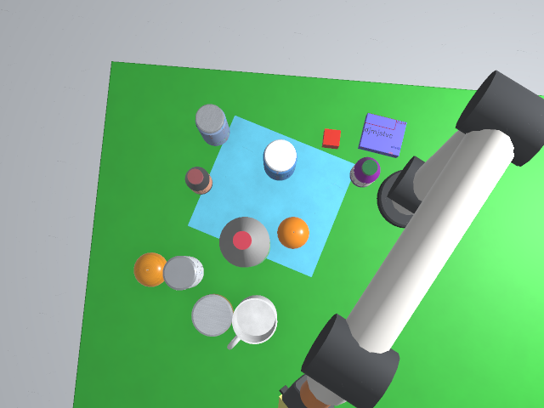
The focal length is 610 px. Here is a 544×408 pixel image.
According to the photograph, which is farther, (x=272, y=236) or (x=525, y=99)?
(x=272, y=236)

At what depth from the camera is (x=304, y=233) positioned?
1.24 metres

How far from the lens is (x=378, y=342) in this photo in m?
0.80

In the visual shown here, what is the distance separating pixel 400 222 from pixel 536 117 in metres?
0.49

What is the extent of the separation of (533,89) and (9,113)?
1.80 m

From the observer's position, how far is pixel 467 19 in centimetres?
211.9

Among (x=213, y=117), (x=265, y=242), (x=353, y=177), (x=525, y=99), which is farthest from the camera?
(x=353, y=177)

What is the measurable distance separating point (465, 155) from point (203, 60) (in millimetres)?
1450

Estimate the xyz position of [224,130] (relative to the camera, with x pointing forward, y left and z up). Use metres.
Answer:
(1.218, 0.094, 0.147)

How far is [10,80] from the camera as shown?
210.3cm

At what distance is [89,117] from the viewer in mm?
2090

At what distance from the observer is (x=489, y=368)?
4.141 ft

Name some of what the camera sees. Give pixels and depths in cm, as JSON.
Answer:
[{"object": "cube", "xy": [331, 138], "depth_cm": 127.5}, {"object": "mug", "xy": [253, 320], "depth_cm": 126.9}, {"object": "can", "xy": [183, 272], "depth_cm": 116.1}, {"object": "bottle", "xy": [199, 180], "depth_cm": 119.5}]

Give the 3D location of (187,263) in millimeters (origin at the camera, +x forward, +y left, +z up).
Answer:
(1163, 162, -113)

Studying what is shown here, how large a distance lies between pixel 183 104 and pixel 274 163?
0.28m

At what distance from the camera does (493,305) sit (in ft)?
4.18

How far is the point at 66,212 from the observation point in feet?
6.75
